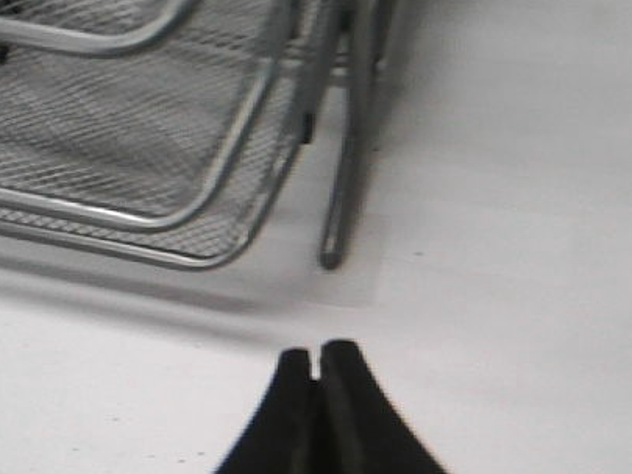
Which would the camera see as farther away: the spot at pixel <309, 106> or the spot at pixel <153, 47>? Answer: The more distant is the spot at pixel <309, 106>.
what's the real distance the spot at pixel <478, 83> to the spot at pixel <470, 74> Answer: Roughly 6 mm in a straight line.
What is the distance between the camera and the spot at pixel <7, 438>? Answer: 310 mm from the camera.
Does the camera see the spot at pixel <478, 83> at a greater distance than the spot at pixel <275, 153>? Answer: yes
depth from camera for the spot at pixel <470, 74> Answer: About 354 mm from the camera.
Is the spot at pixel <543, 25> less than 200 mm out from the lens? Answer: no
